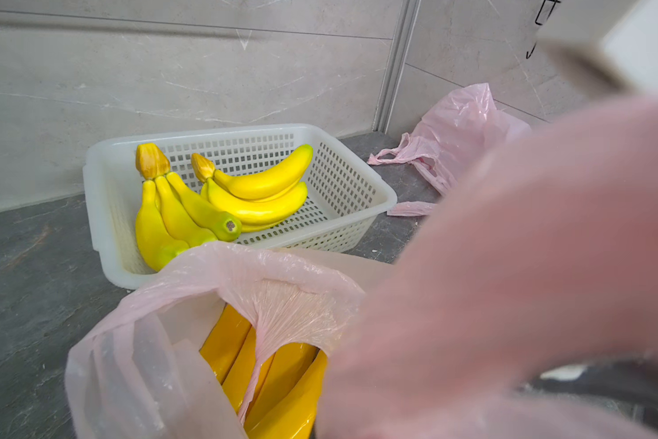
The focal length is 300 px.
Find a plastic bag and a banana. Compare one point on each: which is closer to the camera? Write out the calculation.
Plastic bag: pixel (464, 128), depth ≈ 66.2 cm
Banana: pixel (257, 213), depth ≈ 42.9 cm
Comparison: 42.9 < 66.2
Answer: banana
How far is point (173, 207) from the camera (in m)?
0.377
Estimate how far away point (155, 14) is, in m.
0.448
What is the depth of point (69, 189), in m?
0.470
